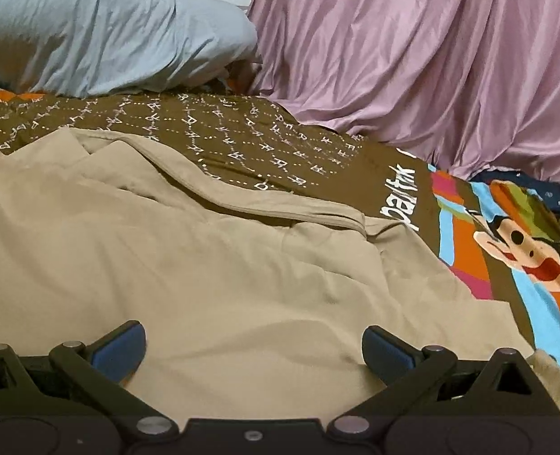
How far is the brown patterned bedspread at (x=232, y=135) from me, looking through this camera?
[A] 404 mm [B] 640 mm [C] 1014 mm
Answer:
B
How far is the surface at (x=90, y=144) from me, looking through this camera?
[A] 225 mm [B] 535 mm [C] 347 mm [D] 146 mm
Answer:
C
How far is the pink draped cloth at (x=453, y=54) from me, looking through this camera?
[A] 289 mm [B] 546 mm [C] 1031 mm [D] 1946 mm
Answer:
C
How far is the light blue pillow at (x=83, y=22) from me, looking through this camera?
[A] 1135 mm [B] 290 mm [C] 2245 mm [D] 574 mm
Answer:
D
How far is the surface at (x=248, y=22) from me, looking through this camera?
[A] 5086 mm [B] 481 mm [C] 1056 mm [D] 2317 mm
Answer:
C
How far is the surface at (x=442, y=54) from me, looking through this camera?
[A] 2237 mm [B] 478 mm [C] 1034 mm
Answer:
C
